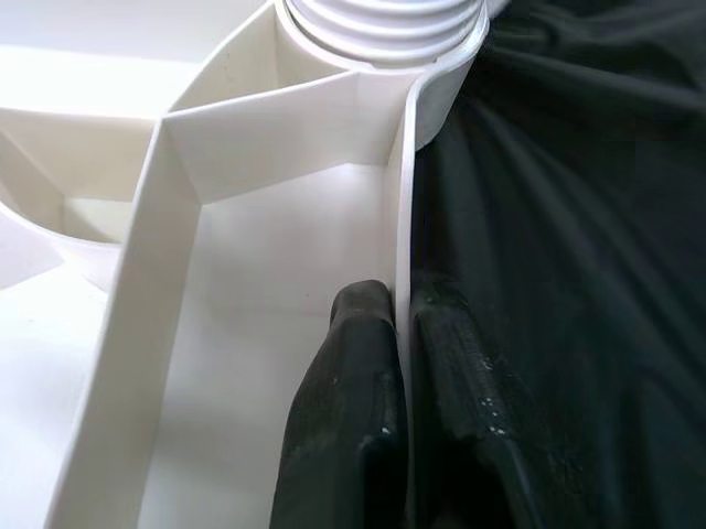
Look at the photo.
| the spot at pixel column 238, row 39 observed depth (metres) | 0.17 |
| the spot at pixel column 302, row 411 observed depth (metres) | 0.06 |
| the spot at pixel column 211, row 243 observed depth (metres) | 0.16 |
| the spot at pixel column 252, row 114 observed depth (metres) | 0.14 |
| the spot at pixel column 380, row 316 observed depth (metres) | 0.08 |
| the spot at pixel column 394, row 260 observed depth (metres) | 0.09 |
